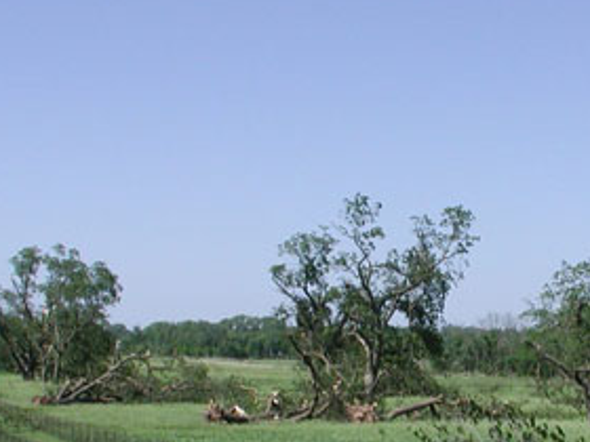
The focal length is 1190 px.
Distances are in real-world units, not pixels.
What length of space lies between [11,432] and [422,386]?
25762 millimetres

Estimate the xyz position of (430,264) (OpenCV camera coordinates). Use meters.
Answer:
(8.08, 2.55, 70.72)

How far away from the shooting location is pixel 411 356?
6887cm

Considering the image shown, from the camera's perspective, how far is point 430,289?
7083 cm

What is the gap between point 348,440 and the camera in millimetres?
40702

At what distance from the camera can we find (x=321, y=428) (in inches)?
1911

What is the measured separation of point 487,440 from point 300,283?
146 ft

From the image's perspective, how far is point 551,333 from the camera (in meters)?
58.6

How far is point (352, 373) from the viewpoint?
6191cm

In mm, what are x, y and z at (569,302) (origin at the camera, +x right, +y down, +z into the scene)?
(13610, 3977, 58090)

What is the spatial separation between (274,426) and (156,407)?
16.8m

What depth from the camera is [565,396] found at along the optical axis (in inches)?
2131

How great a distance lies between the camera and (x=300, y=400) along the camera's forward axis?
57017 mm

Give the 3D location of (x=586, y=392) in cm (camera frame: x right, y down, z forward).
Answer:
(1078, 633, 4305)

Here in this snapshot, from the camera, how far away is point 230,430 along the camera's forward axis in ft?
161

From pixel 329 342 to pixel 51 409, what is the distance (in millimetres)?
15992

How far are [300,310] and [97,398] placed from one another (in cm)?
1356
